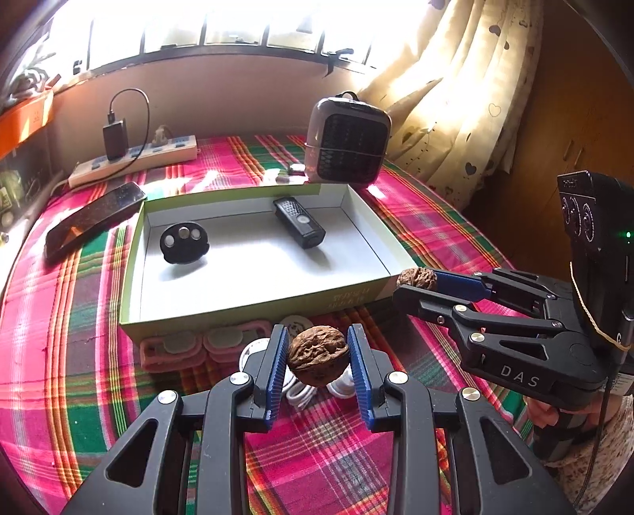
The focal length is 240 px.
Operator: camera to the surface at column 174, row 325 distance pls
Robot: 131 mm
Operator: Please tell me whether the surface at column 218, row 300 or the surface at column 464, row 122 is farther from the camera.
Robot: the surface at column 464, row 122
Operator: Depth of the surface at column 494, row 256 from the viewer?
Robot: 339 mm
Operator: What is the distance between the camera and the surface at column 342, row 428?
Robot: 138 mm
